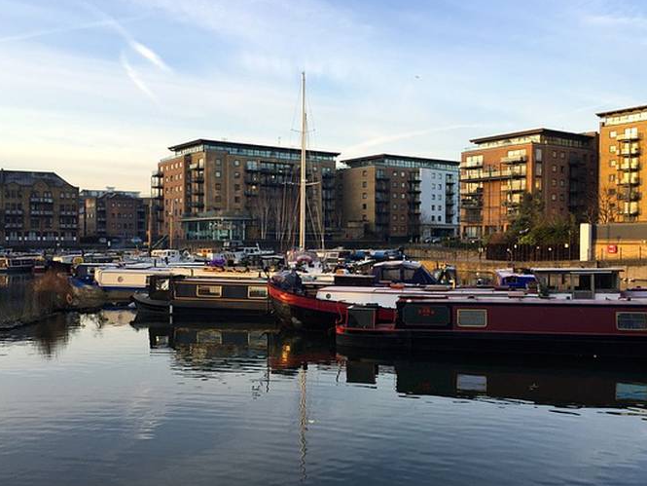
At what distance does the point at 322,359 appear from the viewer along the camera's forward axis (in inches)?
916

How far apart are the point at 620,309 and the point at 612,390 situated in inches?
185

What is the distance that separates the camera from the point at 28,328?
3074cm

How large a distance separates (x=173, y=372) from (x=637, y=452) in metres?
13.2

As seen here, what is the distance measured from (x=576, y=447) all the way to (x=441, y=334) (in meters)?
10.2

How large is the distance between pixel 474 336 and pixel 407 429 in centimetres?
948

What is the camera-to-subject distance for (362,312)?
23819 millimetres

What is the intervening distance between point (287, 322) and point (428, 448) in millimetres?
16970

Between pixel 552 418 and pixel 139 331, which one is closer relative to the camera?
pixel 552 418

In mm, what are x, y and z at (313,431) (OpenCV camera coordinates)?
(-201, 3894, 13897)

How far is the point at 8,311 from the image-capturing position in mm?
38082

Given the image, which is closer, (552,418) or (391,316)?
(552,418)

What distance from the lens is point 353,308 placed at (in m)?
24.0

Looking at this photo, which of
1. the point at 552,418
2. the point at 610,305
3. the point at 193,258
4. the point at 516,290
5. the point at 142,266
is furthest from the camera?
the point at 193,258

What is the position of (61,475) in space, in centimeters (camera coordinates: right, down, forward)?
(-437, 389, 1123)

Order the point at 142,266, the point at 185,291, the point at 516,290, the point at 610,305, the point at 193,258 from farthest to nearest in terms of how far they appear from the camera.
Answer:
the point at 193,258, the point at 142,266, the point at 185,291, the point at 516,290, the point at 610,305

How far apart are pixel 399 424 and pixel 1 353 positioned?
16102 millimetres

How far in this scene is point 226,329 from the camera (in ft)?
102

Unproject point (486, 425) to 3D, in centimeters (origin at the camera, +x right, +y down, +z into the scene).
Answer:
(353, 393, 1457)

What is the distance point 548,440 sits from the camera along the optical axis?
43.9ft

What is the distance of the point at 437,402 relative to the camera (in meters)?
16.8

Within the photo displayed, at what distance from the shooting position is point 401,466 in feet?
38.5
